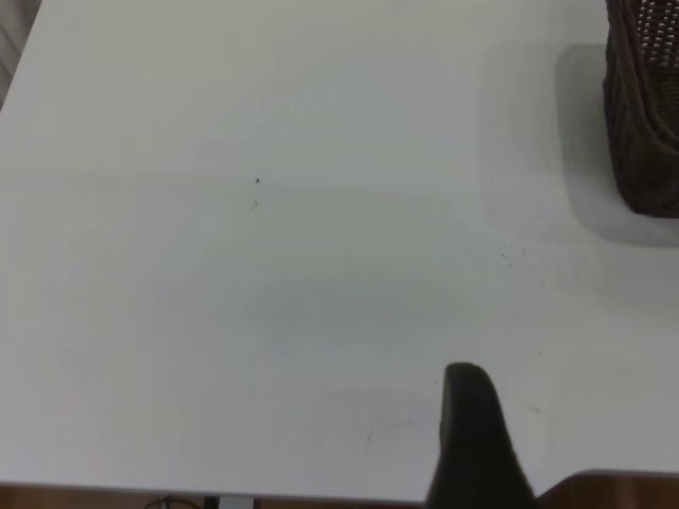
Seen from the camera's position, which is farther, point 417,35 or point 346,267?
point 417,35

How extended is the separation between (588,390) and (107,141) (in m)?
0.40

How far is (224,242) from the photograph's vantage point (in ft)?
1.57

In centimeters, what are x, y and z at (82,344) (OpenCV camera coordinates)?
(-17.8, 5.5, 44.2)

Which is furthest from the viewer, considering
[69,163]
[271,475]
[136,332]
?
[69,163]

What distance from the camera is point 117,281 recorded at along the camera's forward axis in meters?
0.46

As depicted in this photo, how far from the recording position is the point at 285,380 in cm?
43.3

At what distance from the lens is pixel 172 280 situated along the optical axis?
0.47 m

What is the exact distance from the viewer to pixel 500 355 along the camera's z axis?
444 millimetres

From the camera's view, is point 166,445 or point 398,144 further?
point 398,144

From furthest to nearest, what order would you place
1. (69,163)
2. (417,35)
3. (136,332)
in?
(417,35) → (69,163) → (136,332)

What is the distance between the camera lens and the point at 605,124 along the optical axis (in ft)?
1.77

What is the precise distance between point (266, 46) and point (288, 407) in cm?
32.0

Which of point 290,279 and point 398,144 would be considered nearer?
point 290,279

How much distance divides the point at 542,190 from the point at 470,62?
0.458ft

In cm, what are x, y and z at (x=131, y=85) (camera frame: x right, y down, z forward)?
(-17.9, -14.7, 54.5)

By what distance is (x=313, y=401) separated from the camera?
428 millimetres

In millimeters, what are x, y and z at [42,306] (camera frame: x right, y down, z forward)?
(-210, 31, 453)

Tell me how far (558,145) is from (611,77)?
0.210ft

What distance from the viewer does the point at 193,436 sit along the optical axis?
416 mm

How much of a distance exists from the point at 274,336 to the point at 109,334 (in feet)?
0.36

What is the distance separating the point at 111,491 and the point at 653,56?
51.3cm

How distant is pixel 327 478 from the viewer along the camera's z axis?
40.6 centimetres
